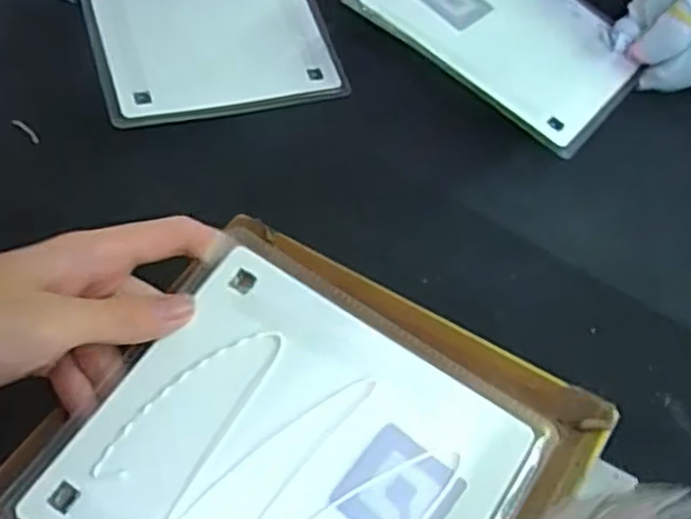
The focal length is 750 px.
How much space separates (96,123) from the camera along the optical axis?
509 mm

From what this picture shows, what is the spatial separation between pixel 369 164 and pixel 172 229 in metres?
0.181

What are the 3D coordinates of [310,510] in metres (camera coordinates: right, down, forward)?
(-0.014, 0.099, 0.293)

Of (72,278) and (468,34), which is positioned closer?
(72,278)

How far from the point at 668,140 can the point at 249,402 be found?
31.4cm

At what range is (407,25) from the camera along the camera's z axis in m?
0.468

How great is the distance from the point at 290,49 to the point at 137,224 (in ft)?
0.725

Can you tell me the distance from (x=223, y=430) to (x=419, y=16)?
11.54 inches

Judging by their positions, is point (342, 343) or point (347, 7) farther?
point (347, 7)

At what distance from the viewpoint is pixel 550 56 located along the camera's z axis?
18.61 inches

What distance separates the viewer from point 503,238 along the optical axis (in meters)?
0.446

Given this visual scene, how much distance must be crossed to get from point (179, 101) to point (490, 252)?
0.213m

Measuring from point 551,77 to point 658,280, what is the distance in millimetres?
144

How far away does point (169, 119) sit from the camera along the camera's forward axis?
477mm

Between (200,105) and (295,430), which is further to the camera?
(200,105)

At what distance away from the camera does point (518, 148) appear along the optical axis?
0.461m

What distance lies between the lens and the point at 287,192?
19.37 inches

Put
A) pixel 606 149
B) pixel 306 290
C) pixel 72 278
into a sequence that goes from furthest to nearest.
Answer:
pixel 606 149
pixel 306 290
pixel 72 278

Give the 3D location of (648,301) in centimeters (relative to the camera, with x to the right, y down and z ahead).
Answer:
(16.5, 2.3, 40.1)

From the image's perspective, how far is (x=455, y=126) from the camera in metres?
0.471

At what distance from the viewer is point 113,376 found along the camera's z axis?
0.323 meters

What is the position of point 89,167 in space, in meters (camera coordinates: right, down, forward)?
(-0.171, -0.061, 0.512)

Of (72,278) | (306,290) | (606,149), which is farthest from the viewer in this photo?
(606,149)
